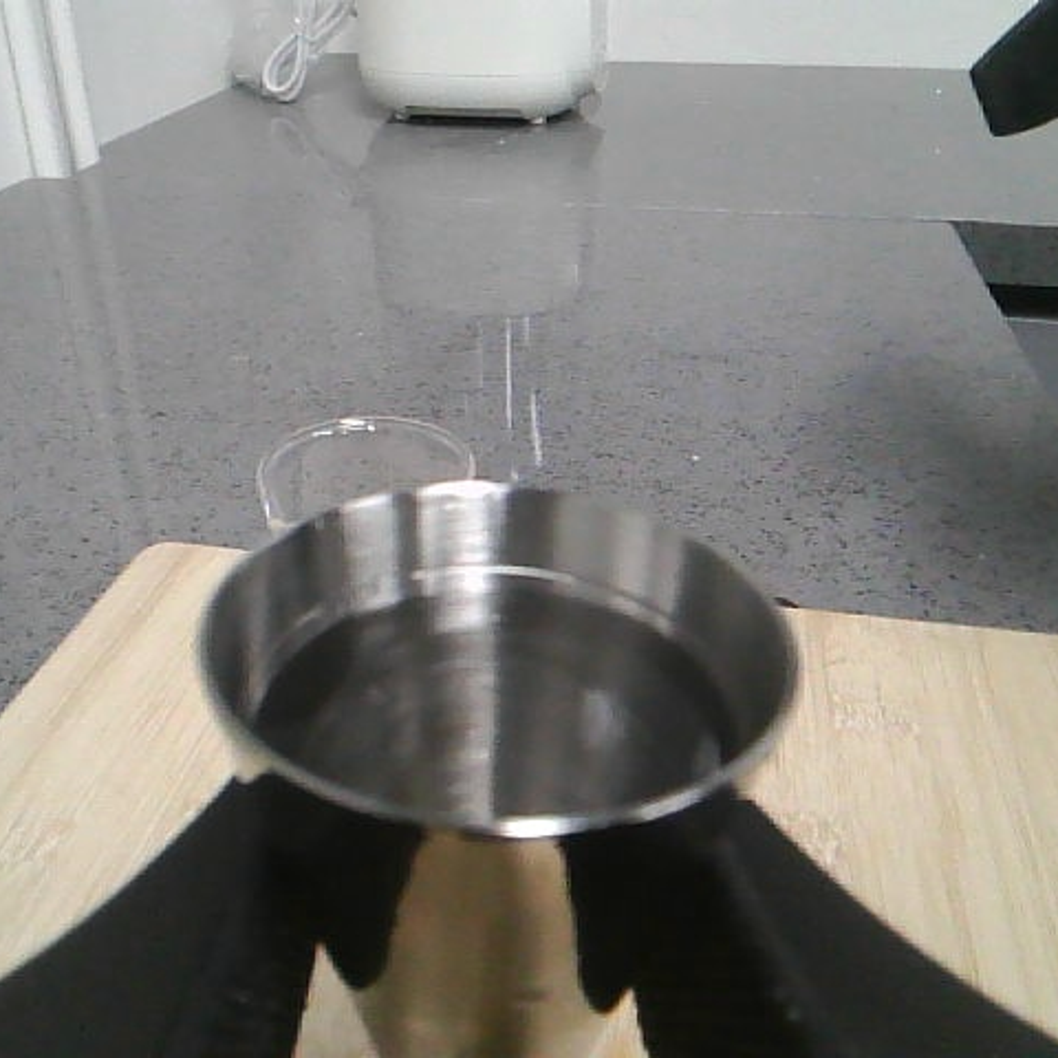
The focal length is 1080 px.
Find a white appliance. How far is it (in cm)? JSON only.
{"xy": [435, 56], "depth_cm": 90.6}
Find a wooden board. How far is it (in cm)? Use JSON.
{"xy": [984, 781], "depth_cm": 24.6}
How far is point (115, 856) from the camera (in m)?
0.228
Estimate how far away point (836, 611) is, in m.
0.332
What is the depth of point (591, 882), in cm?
7.2
